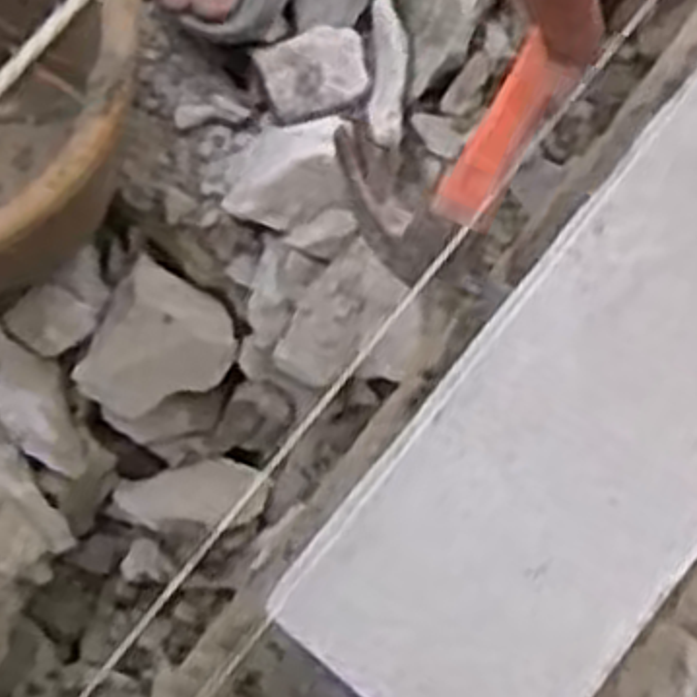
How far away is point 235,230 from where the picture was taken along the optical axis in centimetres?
88.9

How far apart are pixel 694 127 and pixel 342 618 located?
0.659ft

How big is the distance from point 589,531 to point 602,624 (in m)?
0.029

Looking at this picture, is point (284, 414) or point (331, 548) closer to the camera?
point (331, 548)

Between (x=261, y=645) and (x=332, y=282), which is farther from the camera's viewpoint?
(x=332, y=282)

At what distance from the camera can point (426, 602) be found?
48.3cm

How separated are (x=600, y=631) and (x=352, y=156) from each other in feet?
0.800

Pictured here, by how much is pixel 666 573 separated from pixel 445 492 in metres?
0.074

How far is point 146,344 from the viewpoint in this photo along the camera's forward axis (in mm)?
876

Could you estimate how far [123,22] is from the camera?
76.1 centimetres

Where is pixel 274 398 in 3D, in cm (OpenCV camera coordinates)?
(-4.5, 3.0, 90.8)

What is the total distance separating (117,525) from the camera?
3.066 ft

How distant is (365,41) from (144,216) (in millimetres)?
176

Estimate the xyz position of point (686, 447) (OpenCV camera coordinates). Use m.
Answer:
(0.110, 0.032, 0.491)

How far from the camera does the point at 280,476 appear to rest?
2.933ft

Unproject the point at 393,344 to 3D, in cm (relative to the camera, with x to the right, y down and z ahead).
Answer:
(2.4, -0.2, 82.3)

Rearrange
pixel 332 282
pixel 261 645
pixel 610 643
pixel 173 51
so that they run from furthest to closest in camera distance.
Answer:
pixel 173 51 > pixel 332 282 > pixel 261 645 > pixel 610 643

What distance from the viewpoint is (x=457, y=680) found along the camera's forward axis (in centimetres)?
47.9

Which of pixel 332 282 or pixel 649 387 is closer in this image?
pixel 649 387

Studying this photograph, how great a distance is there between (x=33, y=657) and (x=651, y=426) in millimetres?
536

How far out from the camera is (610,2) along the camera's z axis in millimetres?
534

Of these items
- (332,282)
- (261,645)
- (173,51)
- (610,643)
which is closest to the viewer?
(610,643)

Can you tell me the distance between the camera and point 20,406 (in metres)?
0.862
